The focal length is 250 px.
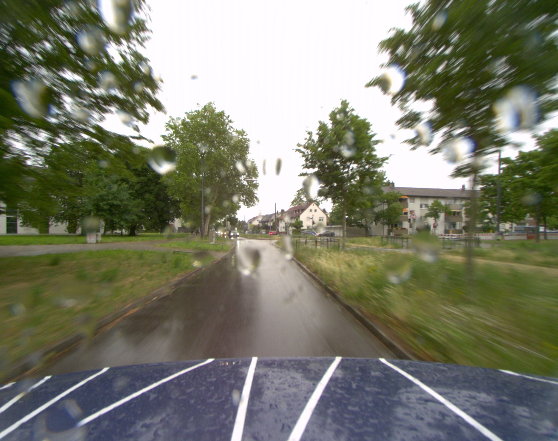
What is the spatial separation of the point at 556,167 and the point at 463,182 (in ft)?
31.9

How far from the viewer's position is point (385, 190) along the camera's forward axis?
47825 millimetres

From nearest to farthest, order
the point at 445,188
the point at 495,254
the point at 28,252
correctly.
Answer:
the point at 28,252 < the point at 495,254 < the point at 445,188

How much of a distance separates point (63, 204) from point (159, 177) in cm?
2823

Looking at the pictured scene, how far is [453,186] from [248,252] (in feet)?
48.8

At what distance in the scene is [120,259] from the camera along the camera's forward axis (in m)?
10.1

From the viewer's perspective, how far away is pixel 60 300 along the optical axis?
412 cm

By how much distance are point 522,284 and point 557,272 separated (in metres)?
7.61

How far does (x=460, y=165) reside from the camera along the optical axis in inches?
184

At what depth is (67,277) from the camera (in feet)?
20.5

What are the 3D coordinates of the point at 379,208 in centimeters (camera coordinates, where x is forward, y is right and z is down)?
(5557, 2100, -237)

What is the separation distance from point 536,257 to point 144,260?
18.2 metres

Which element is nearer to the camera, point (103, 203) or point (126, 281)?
point (126, 281)

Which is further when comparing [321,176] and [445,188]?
[445,188]

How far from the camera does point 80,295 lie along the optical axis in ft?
16.5

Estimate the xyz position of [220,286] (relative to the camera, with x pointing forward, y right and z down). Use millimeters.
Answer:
(7390, -1851, 2032)

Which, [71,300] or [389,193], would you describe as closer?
[71,300]

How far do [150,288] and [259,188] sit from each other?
36.5 meters

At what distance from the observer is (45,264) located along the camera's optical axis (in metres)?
7.31

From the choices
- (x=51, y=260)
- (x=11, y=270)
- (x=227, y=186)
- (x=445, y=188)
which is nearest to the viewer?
(x=11, y=270)

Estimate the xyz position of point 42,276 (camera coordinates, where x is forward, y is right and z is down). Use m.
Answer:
(5.99, -6.40, 1.50)

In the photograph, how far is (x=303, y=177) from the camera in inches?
465

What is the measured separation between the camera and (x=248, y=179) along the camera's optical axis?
34460 mm
